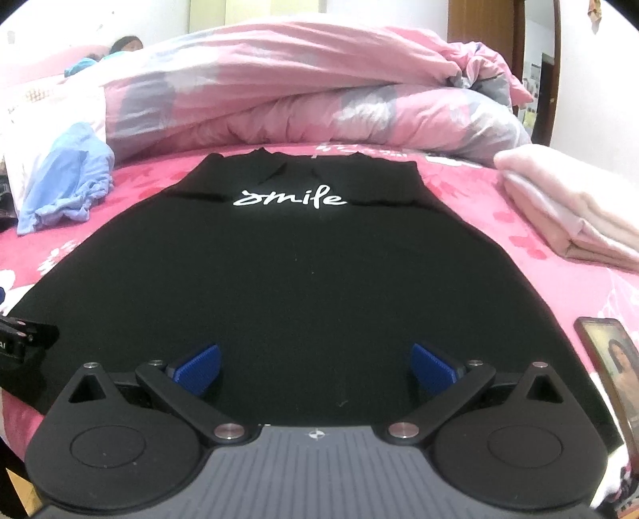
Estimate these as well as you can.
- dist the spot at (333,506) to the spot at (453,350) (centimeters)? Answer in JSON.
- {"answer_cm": 15.2}
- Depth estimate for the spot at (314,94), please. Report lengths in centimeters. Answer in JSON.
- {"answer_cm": 60.5}
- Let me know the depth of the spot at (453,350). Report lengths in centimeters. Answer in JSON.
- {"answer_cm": 16.6}
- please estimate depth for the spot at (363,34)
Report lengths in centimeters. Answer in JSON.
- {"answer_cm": 48.6}
